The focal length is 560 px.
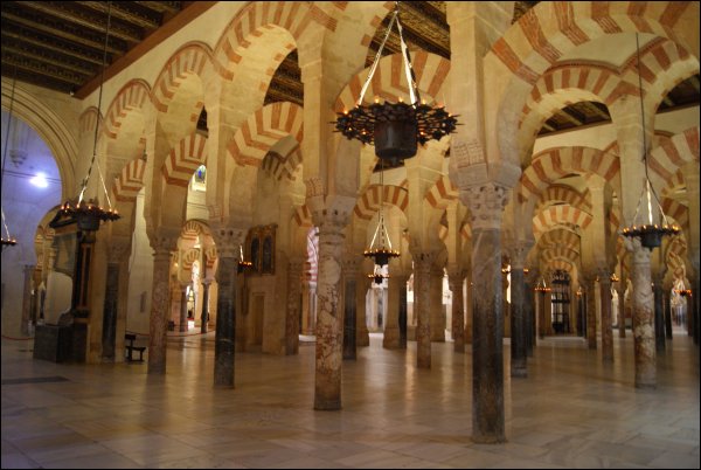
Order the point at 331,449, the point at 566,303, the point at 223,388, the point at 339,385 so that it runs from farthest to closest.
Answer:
1. the point at 566,303
2. the point at 223,388
3. the point at 339,385
4. the point at 331,449

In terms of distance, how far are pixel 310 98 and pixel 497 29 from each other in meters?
1.92

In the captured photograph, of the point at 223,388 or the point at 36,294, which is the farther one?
the point at 36,294

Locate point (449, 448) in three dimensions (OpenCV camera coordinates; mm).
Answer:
(679, 1467, 3852)

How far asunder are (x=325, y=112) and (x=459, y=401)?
3.25 metres

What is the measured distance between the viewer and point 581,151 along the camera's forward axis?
9320mm

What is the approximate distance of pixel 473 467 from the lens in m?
3.38

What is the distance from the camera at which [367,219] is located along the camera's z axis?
39.5 feet

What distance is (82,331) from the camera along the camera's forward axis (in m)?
9.09

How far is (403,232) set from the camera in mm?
16047

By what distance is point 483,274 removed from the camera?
427 centimetres

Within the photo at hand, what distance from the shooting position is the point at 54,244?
9.93 meters

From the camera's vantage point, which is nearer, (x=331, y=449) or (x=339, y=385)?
(x=331, y=449)

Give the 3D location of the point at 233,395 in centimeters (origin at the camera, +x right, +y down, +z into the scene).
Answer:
(-125, 172, 598)

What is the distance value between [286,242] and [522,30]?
27.9 feet

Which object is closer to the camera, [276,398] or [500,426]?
[500,426]

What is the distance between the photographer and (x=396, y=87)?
5828 millimetres

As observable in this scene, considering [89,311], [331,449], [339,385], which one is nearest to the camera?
[331,449]

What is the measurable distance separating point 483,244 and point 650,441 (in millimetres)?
1829

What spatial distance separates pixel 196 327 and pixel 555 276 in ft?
46.2

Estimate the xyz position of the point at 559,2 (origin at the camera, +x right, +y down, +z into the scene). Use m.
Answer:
(1.53, -1.70, 4.10)

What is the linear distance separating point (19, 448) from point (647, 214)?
7073 mm

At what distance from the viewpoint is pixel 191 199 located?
1428 centimetres
